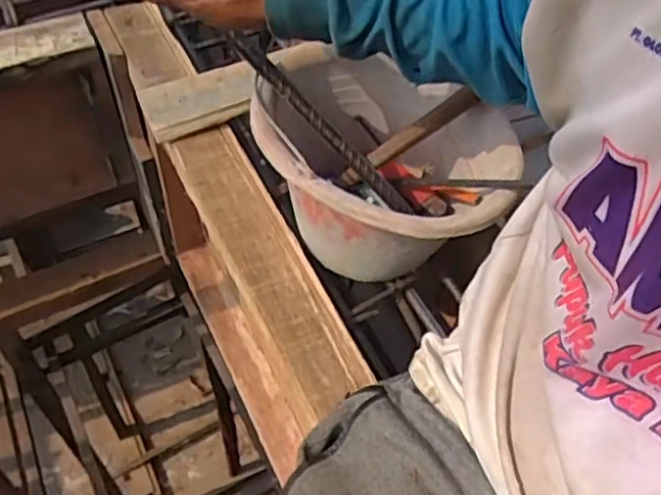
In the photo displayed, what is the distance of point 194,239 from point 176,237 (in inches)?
1.16

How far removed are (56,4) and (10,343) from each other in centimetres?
146.1

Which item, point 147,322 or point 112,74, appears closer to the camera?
point 112,74

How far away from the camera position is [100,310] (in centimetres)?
243.6

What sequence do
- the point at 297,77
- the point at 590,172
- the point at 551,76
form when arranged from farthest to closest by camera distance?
the point at 297,77 > the point at 551,76 > the point at 590,172

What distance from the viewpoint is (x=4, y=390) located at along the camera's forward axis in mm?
2293

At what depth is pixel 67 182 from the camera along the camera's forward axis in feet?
3.56

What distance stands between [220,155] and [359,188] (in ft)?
0.60

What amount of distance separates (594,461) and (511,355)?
0.289ft

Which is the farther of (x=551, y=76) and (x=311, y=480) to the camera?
(x=311, y=480)

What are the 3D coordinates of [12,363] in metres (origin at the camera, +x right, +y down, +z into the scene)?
(-1.021, 0.370, 2.276)

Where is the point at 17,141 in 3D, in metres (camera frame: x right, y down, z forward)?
(-0.437, -0.148, 0.980)

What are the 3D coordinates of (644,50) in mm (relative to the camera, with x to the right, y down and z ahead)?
(125, -78, 263)

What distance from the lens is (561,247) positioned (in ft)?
1.24

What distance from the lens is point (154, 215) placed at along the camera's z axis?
3.650 feet

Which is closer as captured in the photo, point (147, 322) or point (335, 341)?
point (335, 341)

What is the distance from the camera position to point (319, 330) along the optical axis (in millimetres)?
675

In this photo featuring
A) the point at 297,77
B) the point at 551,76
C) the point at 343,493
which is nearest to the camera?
the point at 551,76

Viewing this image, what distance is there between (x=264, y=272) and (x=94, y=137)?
1.548 ft

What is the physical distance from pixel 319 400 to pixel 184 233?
0.59m

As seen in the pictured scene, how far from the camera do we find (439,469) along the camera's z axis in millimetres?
469

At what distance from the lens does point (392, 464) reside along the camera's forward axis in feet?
1.59

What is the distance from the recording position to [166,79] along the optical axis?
86.7 cm
